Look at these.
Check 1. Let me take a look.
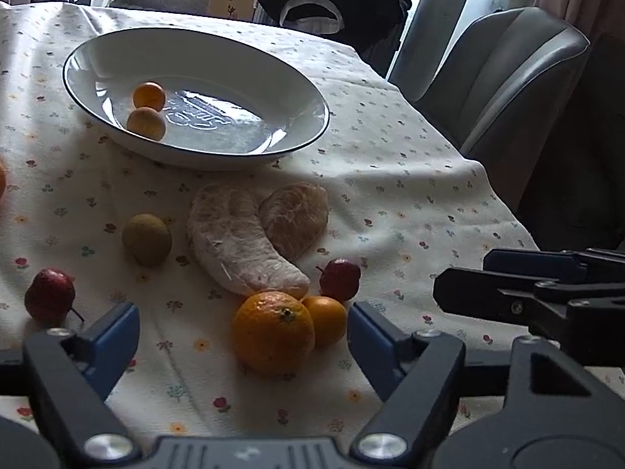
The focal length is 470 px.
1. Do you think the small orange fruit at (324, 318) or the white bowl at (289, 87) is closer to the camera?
The small orange fruit is in front.
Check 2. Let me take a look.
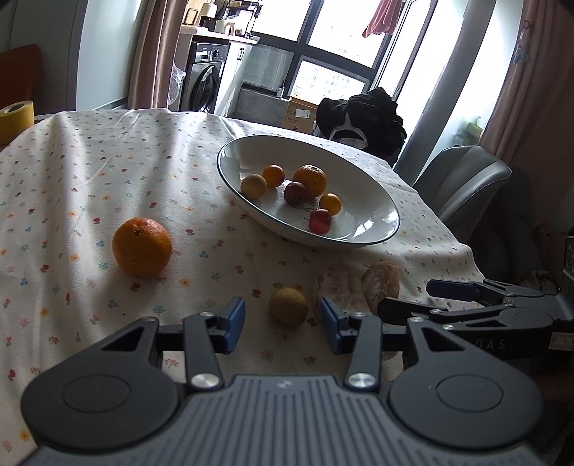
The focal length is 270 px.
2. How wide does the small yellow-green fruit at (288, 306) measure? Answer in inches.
1 inch, roughly.
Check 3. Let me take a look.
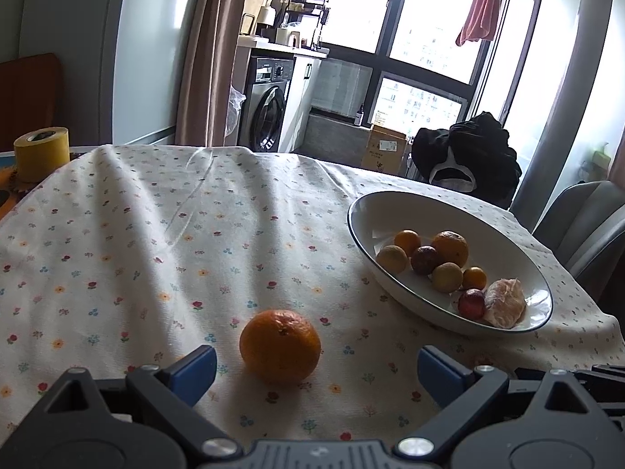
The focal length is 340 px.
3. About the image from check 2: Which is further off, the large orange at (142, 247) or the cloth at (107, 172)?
The cloth is the more distant one.
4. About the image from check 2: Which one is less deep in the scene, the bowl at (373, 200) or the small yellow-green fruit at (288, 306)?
the small yellow-green fruit
